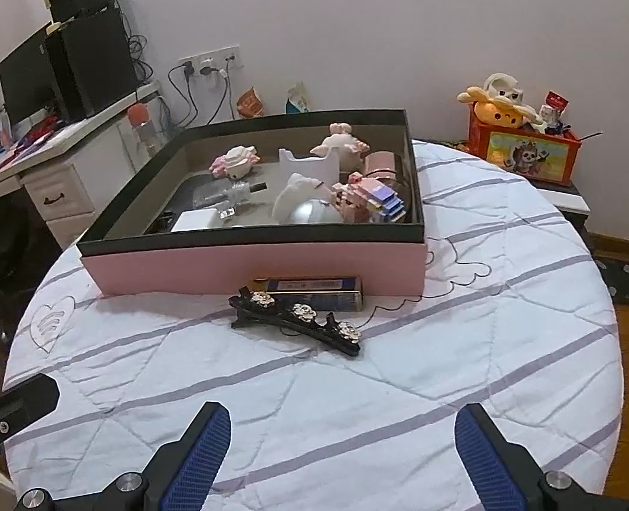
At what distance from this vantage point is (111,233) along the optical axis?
0.310m

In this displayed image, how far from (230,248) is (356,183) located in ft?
0.335

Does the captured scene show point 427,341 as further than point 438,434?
Yes

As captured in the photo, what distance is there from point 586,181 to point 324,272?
137.3 cm

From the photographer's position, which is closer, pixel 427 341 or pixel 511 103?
pixel 427 341

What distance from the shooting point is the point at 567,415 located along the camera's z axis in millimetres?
156

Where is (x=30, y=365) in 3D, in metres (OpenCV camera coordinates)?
(-0.257, 0.083, 0.242)

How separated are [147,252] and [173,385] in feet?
0.336

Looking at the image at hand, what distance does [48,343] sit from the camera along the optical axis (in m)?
0.258

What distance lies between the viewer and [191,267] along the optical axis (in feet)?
0.853

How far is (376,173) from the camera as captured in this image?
0.288 m

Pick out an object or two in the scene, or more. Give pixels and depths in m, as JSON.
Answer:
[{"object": "blue-and-gold flat pack", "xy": [313, 285], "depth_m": 0.241}]

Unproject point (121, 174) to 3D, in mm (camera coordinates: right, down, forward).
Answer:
(-666, -302, 1118)

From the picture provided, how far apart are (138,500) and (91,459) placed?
171 mm

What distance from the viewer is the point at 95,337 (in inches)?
10.09

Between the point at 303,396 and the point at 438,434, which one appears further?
the point at 303,396

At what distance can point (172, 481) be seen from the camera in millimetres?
68

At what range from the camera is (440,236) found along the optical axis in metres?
0.290
